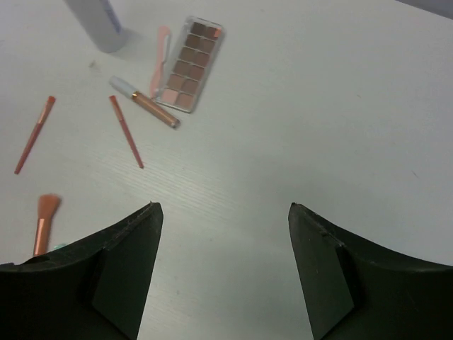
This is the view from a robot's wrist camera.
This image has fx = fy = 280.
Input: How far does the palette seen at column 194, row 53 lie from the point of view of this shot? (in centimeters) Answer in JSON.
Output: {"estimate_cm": 36.6}
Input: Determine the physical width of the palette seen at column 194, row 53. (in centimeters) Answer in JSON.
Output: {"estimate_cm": 5.5}
